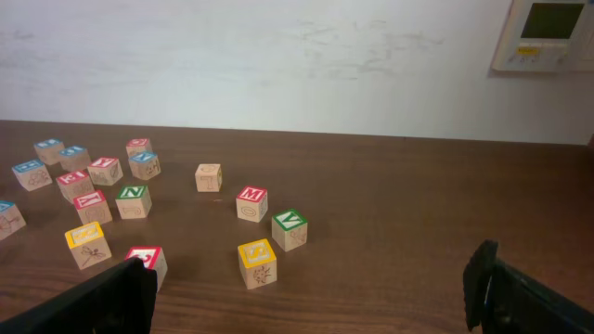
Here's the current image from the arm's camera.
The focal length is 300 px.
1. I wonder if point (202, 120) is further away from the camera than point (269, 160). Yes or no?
yes
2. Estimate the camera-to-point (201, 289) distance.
about 28.9 cm
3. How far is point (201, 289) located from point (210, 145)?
about 32.5 cm
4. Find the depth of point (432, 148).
about 57.6 cm
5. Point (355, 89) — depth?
about 57.7 cm
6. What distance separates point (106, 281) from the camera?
about 7.2 cm
